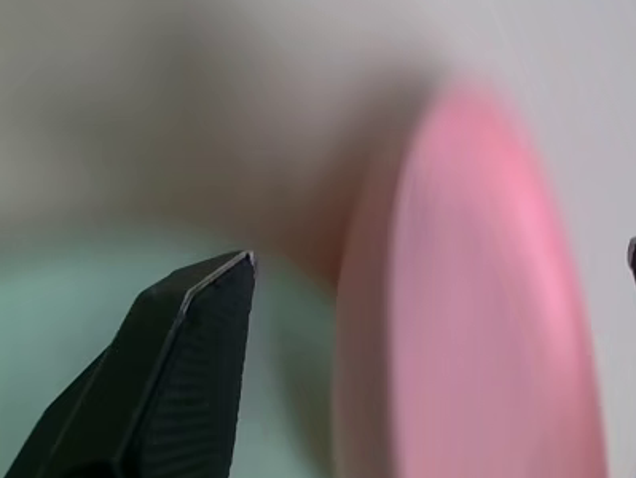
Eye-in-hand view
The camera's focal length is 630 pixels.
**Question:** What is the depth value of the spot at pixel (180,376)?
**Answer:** It's 7.1 cm away.

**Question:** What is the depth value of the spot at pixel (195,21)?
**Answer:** It's 16.9 cm away.

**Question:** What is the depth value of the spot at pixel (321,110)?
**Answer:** It's 19.6 cm away.

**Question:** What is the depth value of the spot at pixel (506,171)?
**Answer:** It's 24.0 cm away.

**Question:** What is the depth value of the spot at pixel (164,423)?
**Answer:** It's 6.7 cm away.

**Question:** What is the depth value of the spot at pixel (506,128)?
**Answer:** It's 24.8 cm away.

